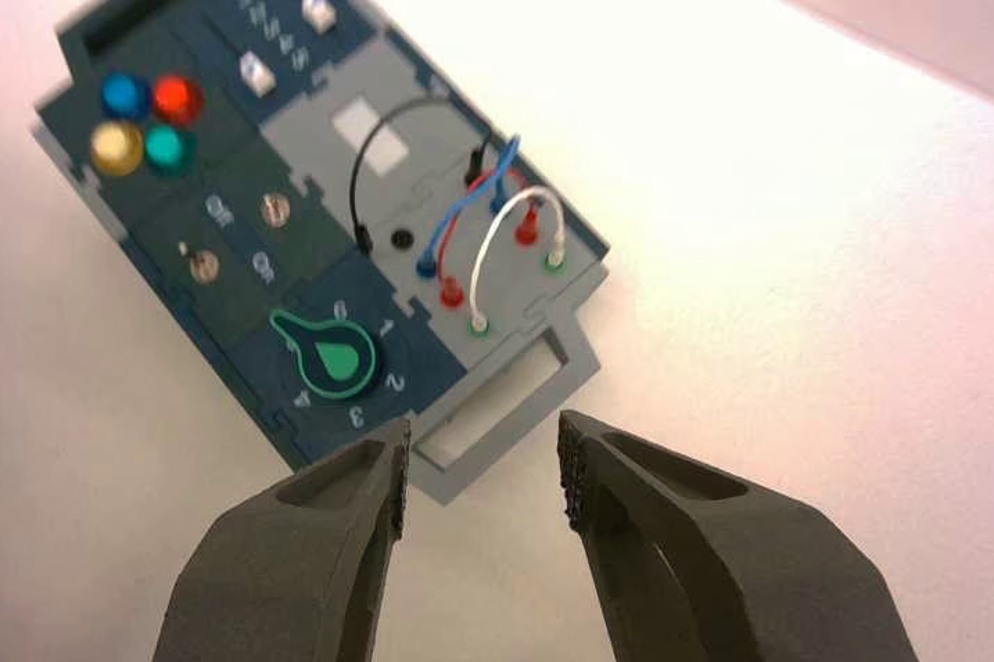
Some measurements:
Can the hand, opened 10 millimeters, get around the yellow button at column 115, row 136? No
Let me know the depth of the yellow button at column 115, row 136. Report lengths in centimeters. 35.8 centimeters
